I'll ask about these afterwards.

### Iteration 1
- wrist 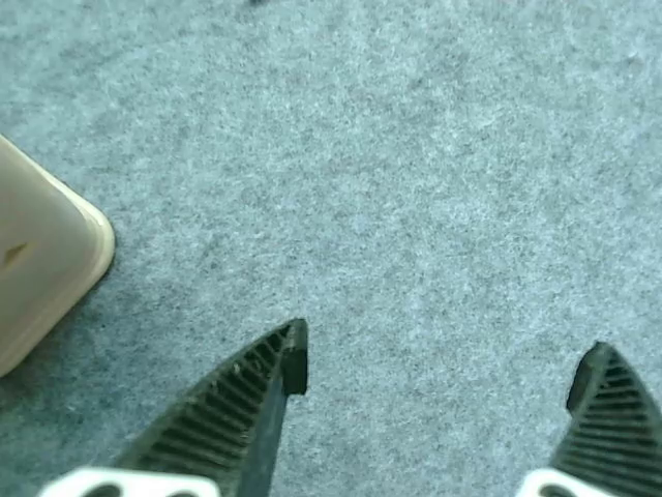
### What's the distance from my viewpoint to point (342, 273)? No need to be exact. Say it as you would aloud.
Nineteen centimetres

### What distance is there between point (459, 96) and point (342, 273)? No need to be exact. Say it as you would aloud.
Ten centimetres

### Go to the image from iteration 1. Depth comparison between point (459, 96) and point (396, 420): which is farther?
Point (459, 96)


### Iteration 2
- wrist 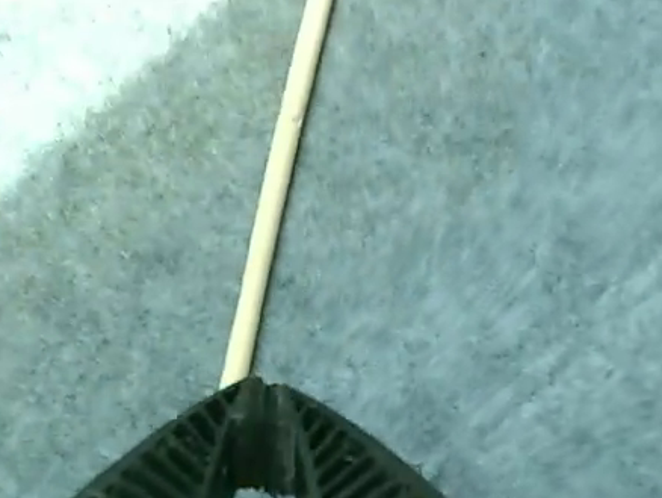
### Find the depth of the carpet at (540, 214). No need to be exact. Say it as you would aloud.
Fifteen centimetres


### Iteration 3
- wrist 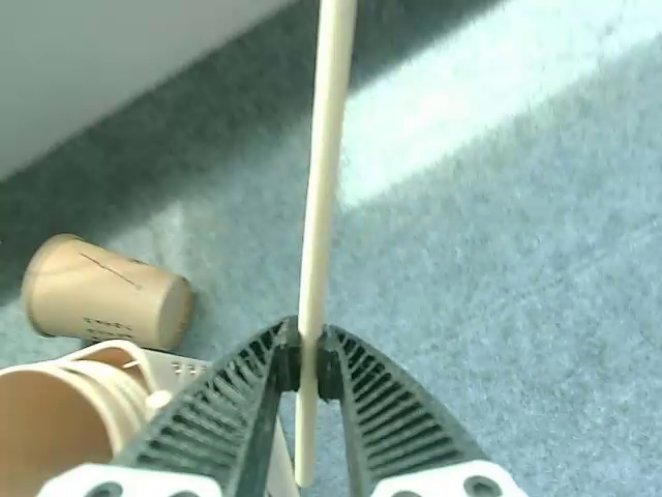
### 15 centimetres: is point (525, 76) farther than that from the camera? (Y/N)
Y

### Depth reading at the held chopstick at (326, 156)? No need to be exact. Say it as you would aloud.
Eleven centimetres

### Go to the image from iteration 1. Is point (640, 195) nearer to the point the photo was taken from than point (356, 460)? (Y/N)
N


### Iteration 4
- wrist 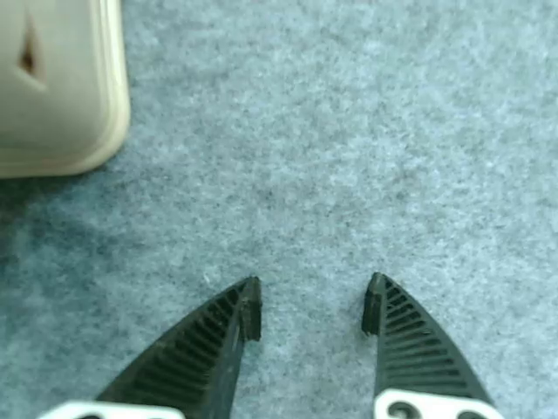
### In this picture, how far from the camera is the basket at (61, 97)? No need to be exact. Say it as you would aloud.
Ten centimetres

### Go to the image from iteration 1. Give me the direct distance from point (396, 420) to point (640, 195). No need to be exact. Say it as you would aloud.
Fifteen centimetres

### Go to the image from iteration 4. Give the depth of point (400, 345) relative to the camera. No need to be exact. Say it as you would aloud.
Nine centimetres


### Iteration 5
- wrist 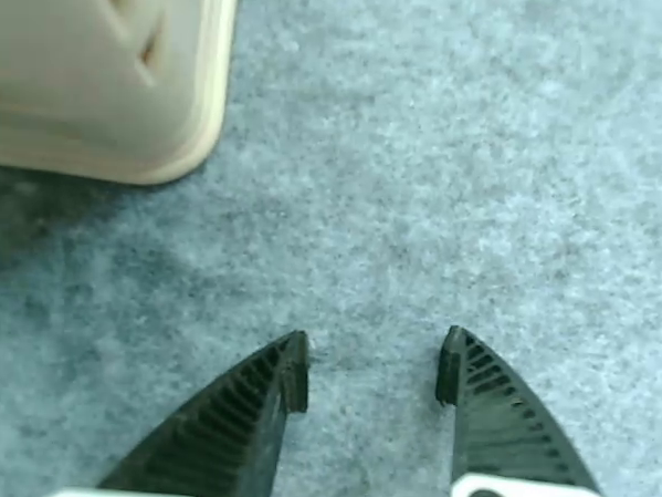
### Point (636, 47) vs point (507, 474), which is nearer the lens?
Point (507, 474)

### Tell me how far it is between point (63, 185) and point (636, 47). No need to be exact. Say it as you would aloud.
Seventeen centimetres


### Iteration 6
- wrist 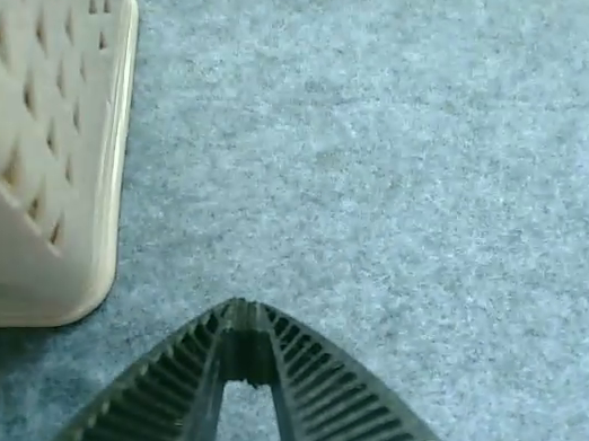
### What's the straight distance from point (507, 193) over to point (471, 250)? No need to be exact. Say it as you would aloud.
Three centimetres

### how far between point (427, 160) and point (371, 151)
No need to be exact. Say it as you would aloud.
Two centimetres

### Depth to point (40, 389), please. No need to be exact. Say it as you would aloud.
Sixteen centimetres

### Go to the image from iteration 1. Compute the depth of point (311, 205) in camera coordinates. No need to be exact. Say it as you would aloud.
Nineteen centimetres

